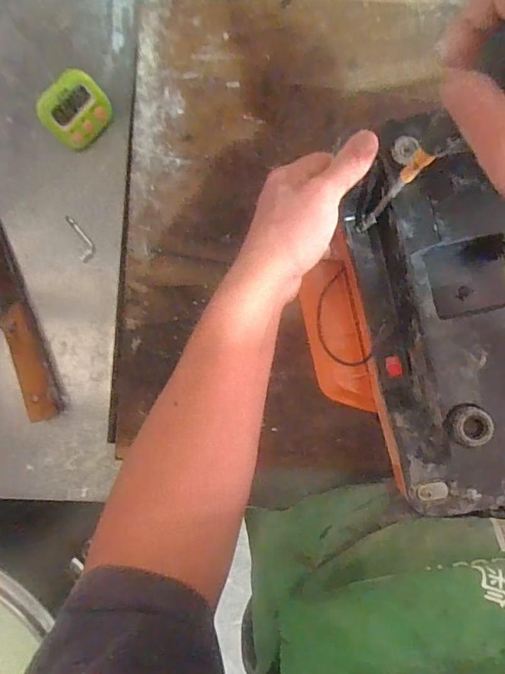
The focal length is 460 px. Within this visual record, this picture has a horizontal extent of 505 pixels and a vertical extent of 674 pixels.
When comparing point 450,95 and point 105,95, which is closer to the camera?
point 450,95

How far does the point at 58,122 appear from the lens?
0.447 meters

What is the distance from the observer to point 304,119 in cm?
44.9

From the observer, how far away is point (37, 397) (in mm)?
454

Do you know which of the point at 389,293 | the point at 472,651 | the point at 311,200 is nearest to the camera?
the point at 472,651

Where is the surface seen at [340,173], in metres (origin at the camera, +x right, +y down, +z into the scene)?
(0.060, -0.111, 0.314)

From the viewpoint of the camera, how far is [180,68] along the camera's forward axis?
44.9cm

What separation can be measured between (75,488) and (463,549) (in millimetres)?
359

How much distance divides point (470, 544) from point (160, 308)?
31.5 centimetres

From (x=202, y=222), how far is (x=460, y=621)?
1.193ft

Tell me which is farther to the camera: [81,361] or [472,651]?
[81,361]

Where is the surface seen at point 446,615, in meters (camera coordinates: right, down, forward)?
(0.091, 0.131, 0.218)

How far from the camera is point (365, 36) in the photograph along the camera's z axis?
44.9 centimetres

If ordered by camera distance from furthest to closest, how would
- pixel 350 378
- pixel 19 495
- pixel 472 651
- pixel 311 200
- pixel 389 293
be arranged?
pixel 19 495 → pixel 350 378 → pixel 389 293 → pixel 311 200 → pixel 472 651

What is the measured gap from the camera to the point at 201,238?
17.56 inches

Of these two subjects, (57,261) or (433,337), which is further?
(57,261)

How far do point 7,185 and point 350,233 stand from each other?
359 mm

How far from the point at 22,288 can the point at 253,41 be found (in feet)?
1.109

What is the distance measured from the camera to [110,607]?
250 millimetres

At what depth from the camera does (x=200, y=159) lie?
44.6 centimetres

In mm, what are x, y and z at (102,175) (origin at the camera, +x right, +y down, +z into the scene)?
(-157, -169, 485)

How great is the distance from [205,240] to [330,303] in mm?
134

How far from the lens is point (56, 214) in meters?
0.484
